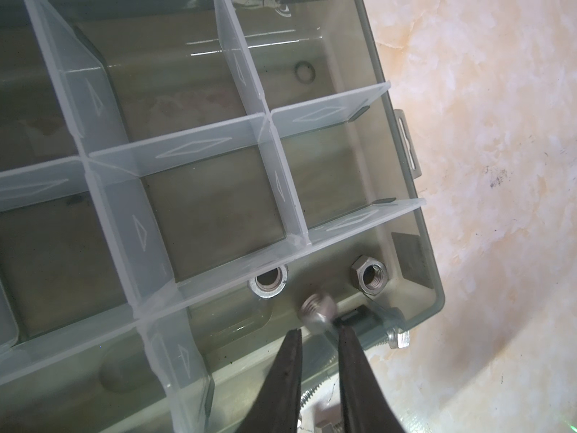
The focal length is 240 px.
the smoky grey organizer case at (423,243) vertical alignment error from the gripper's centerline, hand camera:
up: 0.002 m
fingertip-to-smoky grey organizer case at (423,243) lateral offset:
right: 0.067 m
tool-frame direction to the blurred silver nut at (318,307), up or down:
down
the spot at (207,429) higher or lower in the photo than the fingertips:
lower
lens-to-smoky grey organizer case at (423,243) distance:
0.151 m
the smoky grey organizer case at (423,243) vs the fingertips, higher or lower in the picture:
higher
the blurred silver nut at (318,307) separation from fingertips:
0.071 m
